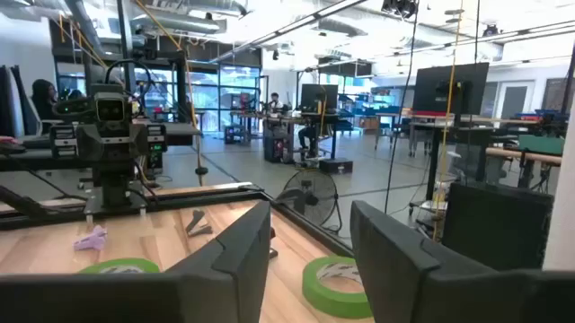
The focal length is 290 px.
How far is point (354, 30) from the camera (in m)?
5.478
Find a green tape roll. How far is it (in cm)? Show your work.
Position in the image: (124, 265)
Edge pixels: (90, 266), (157, 266)
Size in pixels = 157 - 90 = 67 px
True size ~ 10.2 cm
Depth = focal length * true size / size in pixels = 290 * 10.2 / 67 = 44.1 cm
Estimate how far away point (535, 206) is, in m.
1.844
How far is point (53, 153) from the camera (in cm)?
46.7
